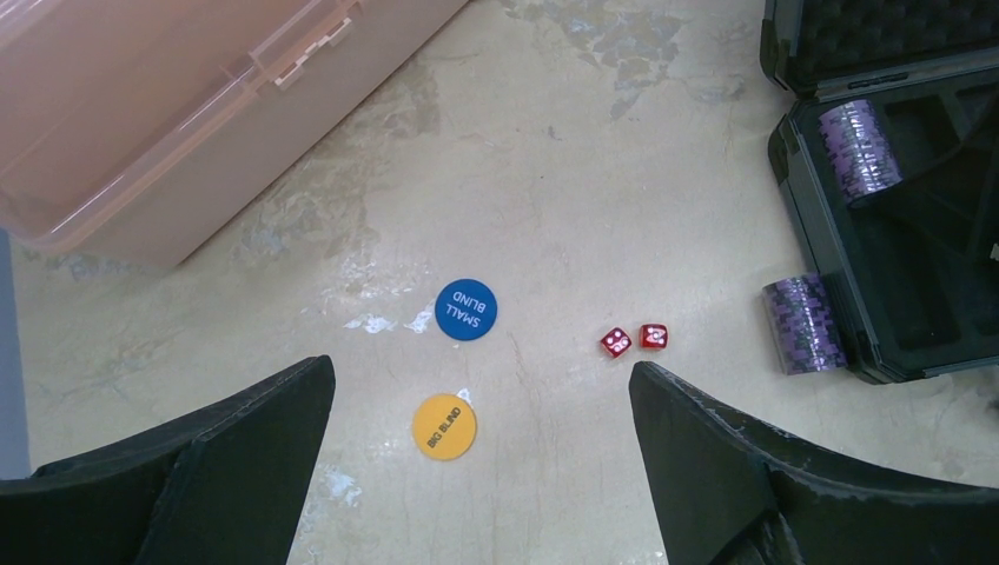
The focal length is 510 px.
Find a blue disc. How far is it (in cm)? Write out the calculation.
Position in the image: (467, 300)
Endpoints: (435, 310), (496, 310)
Size in pixels = 496 - 435 = 61 px
True size ~ 4.8 cm
Depth = focal length * true size / size in pixels = 510 * 4.8 / 61 = 40.1 cm
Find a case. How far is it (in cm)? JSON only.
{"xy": [886, 64], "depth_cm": 37.4}
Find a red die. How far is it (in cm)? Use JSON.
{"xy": [615, 341], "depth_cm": 37.7}
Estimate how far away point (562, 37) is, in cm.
45.5
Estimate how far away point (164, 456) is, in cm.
7.6
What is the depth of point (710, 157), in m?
0.422
